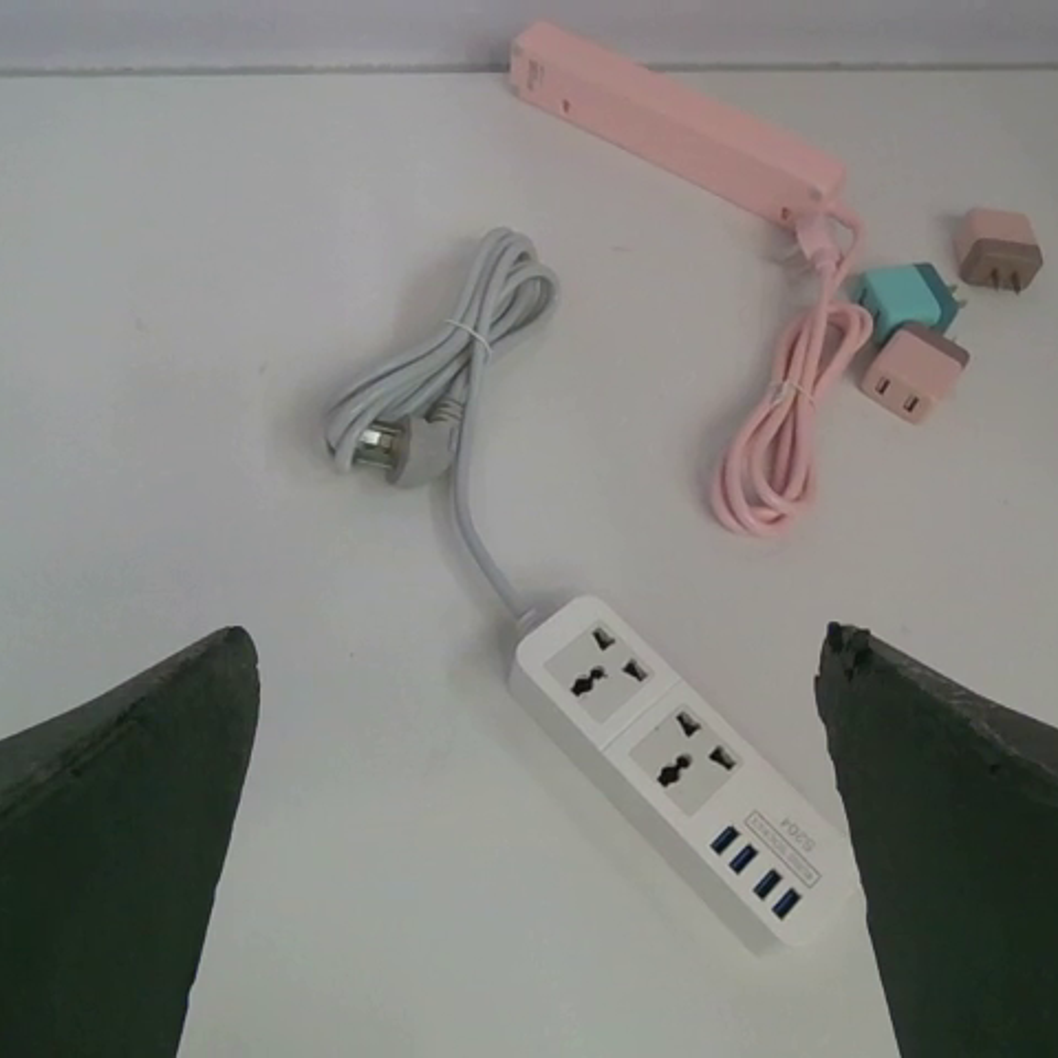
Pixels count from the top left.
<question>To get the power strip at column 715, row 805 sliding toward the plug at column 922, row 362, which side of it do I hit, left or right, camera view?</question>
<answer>left</answer>
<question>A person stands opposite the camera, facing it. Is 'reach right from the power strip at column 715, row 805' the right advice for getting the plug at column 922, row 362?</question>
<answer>no</answer>
